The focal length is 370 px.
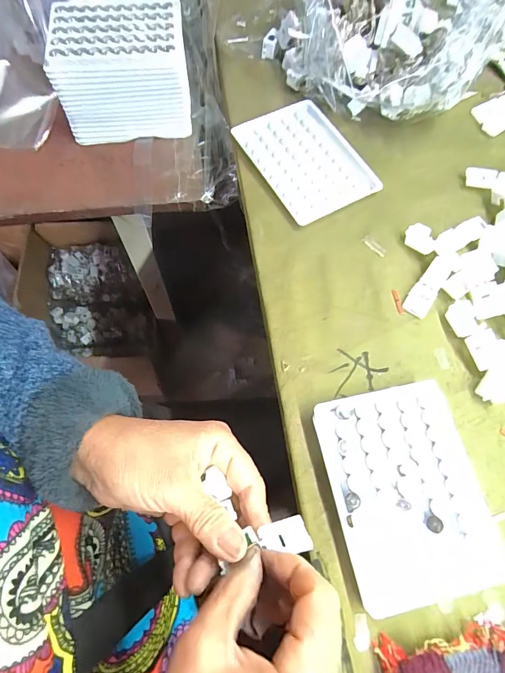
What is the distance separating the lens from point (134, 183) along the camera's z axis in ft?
1.296

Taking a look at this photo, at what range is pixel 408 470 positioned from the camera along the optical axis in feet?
0.829

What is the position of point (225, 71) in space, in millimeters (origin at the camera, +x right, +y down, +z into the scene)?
(-30, -294, 416)

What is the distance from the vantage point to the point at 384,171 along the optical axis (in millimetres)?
367

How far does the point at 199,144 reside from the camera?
1.358 ft

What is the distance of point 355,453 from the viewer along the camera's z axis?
25.4 centimetres

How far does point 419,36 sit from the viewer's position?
0.357 m

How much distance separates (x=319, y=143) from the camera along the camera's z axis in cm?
37.4

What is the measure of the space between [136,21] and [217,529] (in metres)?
0.439

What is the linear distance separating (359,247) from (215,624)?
28.9 centimetres

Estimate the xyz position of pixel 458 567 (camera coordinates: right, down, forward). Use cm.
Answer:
(12.8, 14.3, 23.3)

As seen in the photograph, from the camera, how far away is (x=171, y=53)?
0.352m

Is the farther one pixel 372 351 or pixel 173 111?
pixel 173 111

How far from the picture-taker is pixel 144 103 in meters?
0.386

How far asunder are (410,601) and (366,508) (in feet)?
0.183

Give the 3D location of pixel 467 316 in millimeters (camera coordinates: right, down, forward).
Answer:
(174, -17, 304)

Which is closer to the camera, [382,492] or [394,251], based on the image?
[382,492]

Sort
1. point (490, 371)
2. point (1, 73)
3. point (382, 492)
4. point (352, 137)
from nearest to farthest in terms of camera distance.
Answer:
point (382, 492), point (490, 371), point (352, 137), point (1, 73)

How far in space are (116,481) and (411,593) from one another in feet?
0.625

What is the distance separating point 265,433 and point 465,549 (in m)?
0.486

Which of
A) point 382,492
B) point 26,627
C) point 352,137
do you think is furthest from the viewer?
point 352,137

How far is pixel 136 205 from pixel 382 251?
0.817ft

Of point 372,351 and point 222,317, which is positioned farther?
point 222,317
